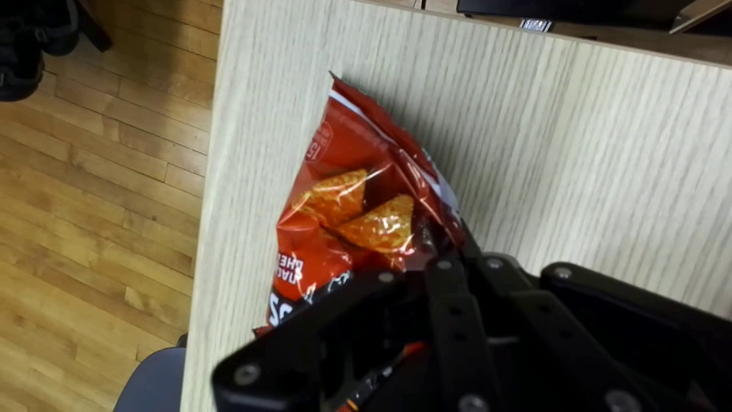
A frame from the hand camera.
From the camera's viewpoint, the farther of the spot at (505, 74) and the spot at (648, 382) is the spot at (505, 74).
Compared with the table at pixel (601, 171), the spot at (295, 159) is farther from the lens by 1.6 in.
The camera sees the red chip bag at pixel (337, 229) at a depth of 6.4 in.
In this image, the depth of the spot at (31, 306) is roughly 59.1 in.
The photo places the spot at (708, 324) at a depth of 3.9 in.
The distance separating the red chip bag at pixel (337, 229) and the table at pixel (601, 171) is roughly 4.5 in.
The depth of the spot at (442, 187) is 6.2 in.
